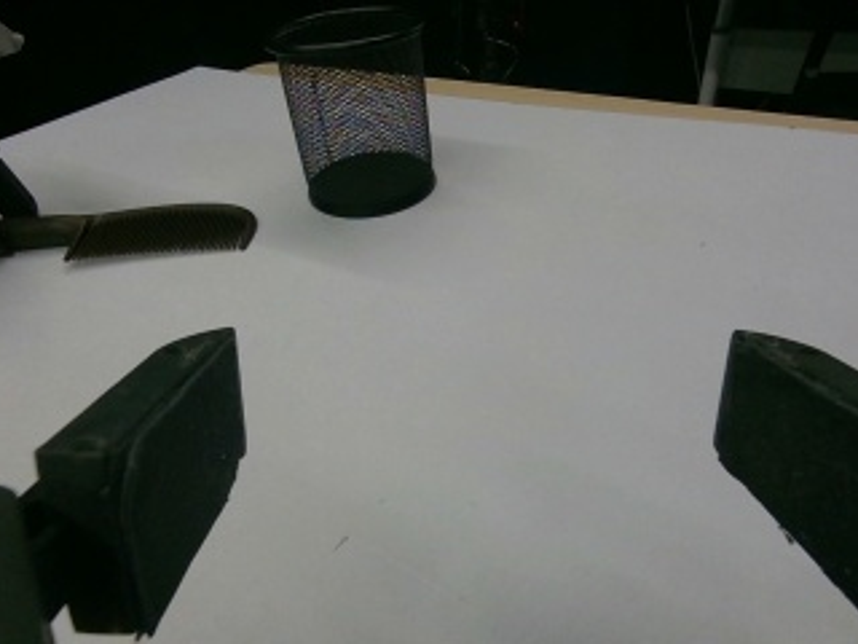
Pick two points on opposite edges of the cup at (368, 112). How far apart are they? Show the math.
Physical size ≈ 7.5 cm
Edge pixels: (290, 118), (424, 108)
Size in the image = √((424 − 290)² + (118 − 108)²) = 134 px
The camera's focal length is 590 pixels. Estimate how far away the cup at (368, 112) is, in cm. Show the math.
Distance from the camera = focal length × physical size / size in the image = 590 × 7.5 / 134 = 33.0 cm
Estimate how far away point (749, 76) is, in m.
1.497
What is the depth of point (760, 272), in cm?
27.3
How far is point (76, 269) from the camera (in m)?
0.336
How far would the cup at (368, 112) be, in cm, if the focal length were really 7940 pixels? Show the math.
Distance from the camera = focal length × physical size / size in the image = 7940 × 7.5 / 134 = 444.4 cm
